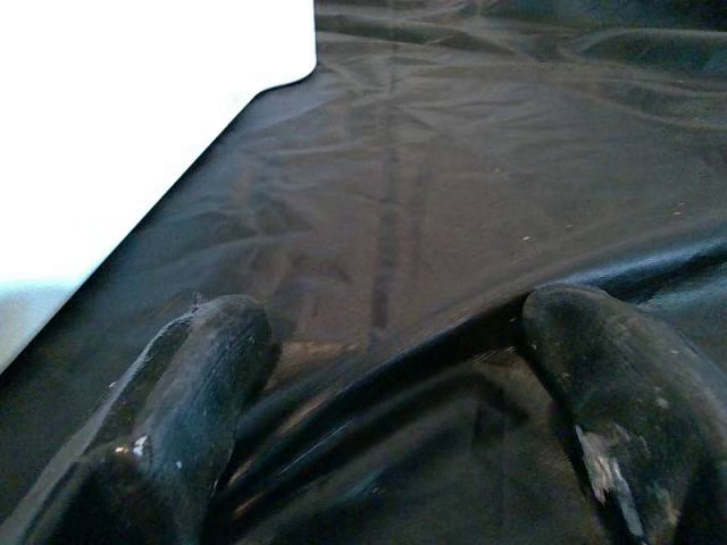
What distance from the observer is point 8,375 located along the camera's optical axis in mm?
106

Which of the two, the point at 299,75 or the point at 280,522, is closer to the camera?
the point at 280,522

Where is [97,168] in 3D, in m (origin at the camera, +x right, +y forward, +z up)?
(-0.079, 0.135, 0.029)

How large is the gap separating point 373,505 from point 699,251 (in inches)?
4.01

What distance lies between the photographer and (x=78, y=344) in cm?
11.3

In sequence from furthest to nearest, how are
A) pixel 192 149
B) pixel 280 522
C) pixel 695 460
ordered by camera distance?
pixel 192 149 > pixel 280 522 > pixel 695 460

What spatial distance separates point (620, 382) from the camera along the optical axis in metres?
0.07

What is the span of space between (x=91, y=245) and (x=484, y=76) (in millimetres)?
195

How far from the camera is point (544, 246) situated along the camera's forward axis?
13.1 centimetres

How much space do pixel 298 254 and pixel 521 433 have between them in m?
0.08

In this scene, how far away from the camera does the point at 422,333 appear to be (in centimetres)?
10.4

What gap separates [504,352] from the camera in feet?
0.34

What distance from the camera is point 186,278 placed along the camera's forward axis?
132 mm

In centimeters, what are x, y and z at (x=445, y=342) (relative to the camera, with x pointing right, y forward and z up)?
(1.8, 10.3, -1.7)

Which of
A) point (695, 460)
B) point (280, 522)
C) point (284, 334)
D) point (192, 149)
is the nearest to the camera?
point (695, 460)

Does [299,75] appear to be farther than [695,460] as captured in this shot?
Yes

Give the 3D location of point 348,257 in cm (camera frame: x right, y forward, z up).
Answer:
(-0.5, 13.4, 0.3)

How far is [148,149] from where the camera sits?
148 mm

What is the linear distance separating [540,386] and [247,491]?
2.49 inches

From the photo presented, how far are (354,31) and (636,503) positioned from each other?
11.10 inches

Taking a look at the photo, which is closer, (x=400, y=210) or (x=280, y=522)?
(x=280, y=522)

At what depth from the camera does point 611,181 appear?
15.7 cm

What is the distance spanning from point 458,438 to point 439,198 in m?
0.09
